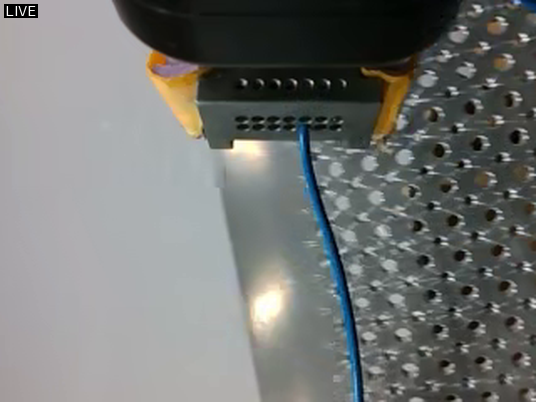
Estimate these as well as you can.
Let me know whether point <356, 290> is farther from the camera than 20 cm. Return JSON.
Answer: {"answer": true}
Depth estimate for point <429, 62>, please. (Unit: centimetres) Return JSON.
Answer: {"answer_cm": 27.0}
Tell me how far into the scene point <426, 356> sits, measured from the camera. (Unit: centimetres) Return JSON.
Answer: {"answer_cm": 28.4}
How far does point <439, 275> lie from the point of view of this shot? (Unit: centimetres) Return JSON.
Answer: {"answer_cm": 27.8}
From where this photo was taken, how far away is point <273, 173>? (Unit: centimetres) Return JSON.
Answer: {"answer_cm": 29.8}
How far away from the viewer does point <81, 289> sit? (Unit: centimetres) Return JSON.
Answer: {"answer_cm": 35.2}
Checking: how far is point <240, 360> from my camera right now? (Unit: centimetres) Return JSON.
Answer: {"answer_cm": 32.4}
